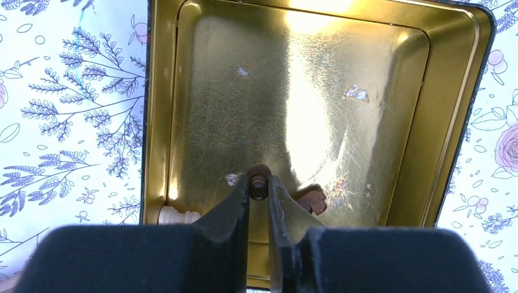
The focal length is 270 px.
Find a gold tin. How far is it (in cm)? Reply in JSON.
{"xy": [313, 88], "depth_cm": 18.1}
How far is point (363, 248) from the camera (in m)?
0.032
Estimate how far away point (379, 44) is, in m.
0.175
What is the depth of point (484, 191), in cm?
20.3
